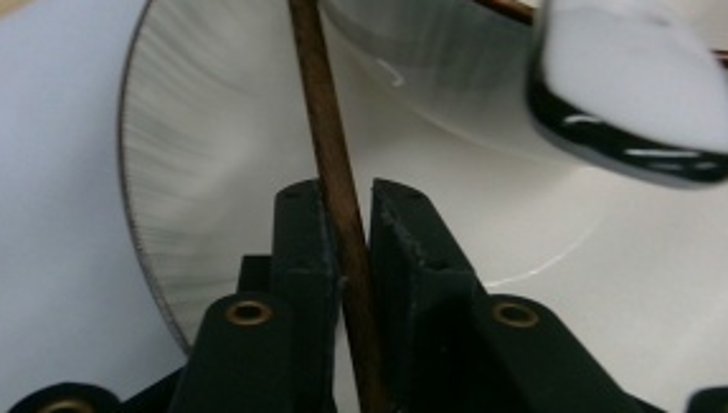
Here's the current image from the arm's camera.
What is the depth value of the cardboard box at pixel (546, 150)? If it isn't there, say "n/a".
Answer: n/a
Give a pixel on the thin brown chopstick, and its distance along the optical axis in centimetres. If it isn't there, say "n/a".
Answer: (313, 51), 10.5 cm
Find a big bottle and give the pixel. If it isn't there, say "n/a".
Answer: n/a
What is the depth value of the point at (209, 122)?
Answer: approx. 12.3 cm
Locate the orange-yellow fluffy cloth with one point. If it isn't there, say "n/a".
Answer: n/a
